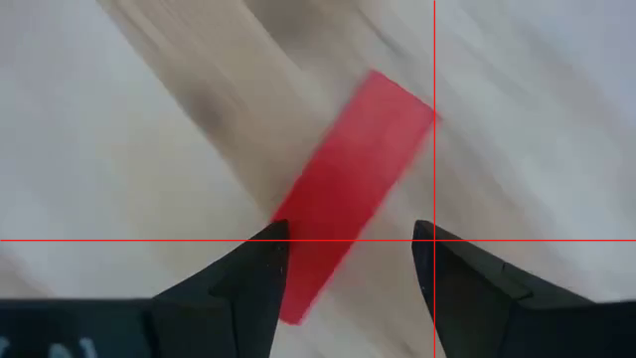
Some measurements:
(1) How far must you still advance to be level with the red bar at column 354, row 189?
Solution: approximately 0.7 cm
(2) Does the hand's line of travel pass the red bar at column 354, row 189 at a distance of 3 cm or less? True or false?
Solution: true
